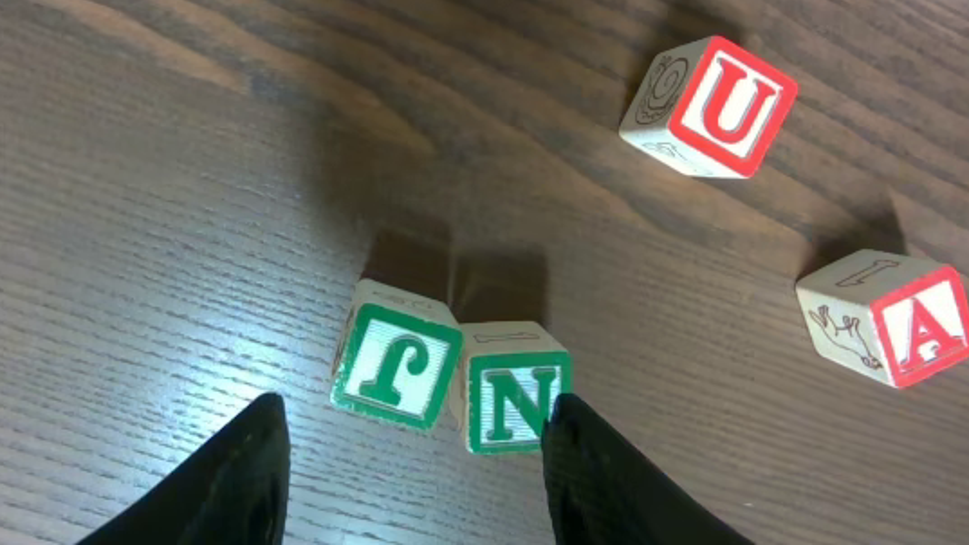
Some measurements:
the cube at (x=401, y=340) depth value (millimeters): 157
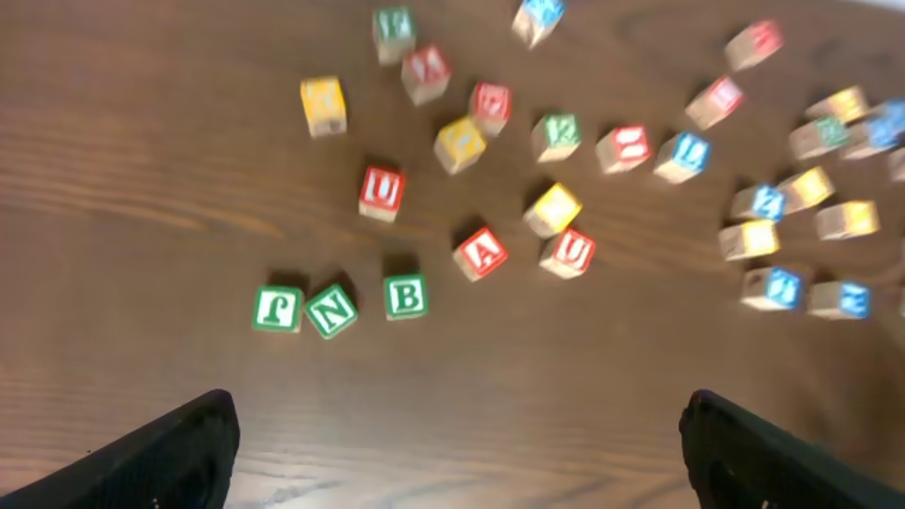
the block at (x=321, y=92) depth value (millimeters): 353
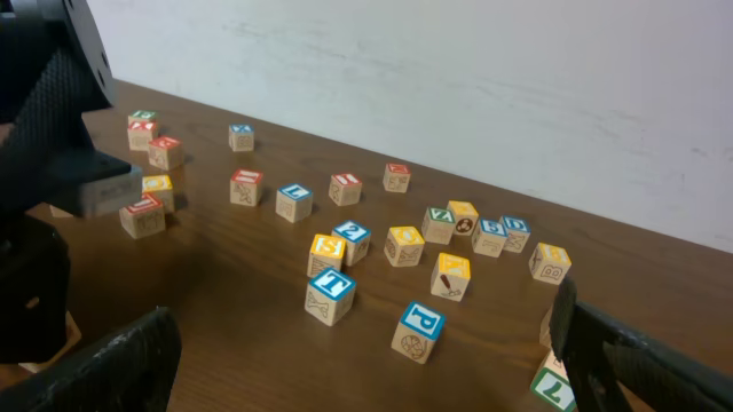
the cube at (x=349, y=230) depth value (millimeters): 373
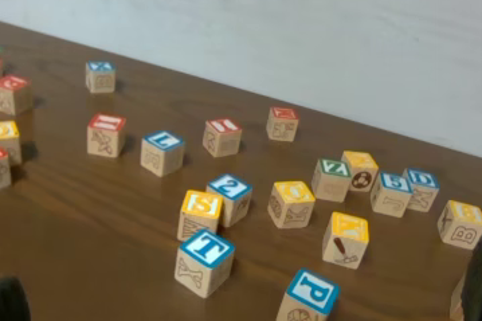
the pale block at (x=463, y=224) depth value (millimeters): 403
